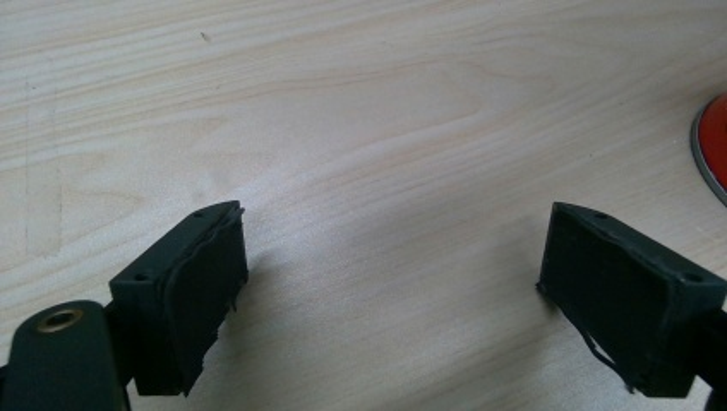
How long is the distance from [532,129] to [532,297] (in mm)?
59

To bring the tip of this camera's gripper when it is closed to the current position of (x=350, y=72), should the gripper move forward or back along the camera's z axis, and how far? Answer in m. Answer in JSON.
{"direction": "forward", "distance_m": 0.026}

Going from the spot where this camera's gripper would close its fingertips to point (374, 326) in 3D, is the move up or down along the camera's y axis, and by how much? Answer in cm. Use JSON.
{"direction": "down", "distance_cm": 2.4}

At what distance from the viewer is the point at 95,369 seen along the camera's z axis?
47 mm

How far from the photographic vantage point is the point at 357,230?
109 millimetres

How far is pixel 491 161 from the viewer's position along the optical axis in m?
0.120

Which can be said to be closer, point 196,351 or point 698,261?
point 196,351

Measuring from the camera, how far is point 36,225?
4.30 inches

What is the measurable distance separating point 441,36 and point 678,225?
104 millimetres

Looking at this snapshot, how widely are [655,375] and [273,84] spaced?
5.22 inches

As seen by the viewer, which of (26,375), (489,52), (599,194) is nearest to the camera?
(26,375)

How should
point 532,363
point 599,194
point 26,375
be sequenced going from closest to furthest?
point 26,375, point 532,363, point 599,194

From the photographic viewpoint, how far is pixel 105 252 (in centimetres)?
10.5

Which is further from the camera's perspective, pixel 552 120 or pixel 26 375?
pixel 552 120

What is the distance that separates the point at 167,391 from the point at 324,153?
0.079 meters

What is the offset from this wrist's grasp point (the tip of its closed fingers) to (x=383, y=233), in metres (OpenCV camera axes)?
(-0.004, 0.001, -0.005)

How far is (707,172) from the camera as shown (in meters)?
0.116

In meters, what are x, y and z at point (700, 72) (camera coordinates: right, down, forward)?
(0.127, -0.050, 0.140)

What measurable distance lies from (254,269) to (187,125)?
59mm

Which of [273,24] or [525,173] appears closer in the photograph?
[525,173]

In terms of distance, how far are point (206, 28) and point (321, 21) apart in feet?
0.154

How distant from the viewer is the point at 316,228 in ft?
0.358

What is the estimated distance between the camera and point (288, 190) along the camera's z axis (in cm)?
11.5

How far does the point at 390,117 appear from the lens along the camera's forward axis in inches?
5.07

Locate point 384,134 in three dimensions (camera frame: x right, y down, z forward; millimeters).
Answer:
(7, -24, 125)

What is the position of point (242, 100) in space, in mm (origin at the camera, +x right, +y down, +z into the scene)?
(-43, -38, 133)

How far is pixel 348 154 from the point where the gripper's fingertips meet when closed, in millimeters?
29
